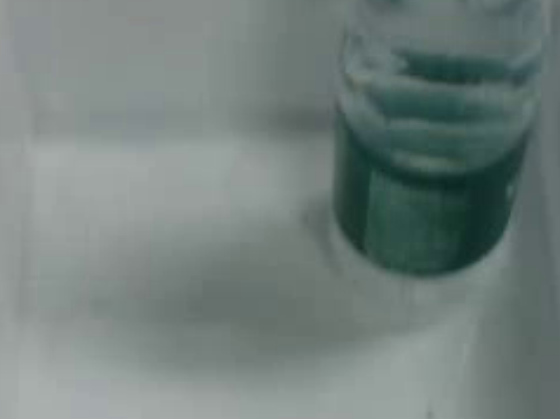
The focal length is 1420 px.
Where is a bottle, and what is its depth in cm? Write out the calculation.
Pixel: (443, 45)
Edge pixels: (341, 41), (539, 70)
Size in pixels = sqrt((539 - 341)^2 + (70 - 41)^2) = 200 px
Real size ≈ 5.9 cm
Depth = focal length * real size / size in pixels = 1420 * 5.9 / 200 = 41.9 cm
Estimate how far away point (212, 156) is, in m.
0.53
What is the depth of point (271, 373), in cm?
48.7
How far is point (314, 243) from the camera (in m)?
0.51
